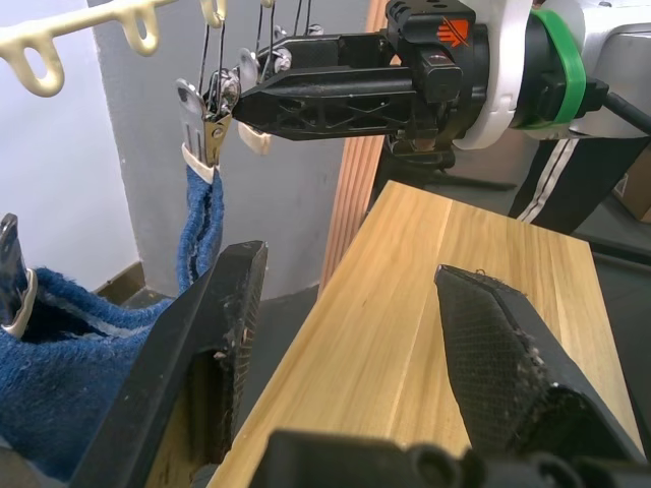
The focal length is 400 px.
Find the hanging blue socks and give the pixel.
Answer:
[61,347]

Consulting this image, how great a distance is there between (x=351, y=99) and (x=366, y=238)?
0.383 metres

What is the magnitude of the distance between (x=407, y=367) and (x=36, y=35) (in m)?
0.334

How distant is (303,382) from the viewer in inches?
13.22

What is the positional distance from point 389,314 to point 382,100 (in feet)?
0.950

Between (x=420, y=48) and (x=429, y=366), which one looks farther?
(x=429, y=366)

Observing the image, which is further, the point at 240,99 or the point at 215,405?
the point at 240,99

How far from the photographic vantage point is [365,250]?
0.497 meters

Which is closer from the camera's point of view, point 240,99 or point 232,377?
point 232,377

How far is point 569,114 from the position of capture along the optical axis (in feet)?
0.520

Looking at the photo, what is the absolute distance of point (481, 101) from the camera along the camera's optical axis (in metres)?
0.160

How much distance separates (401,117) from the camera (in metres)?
0.154

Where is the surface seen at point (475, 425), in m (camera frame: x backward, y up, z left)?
(-0.077, -0.035, -0.030)

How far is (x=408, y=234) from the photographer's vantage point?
1.748 feet

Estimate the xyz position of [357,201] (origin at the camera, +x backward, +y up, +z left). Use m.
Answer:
(-0.541, 0.057, -0.047)

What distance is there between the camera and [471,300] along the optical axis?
85mm

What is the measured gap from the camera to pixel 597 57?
160 millimetres

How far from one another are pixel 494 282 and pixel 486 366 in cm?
1.8
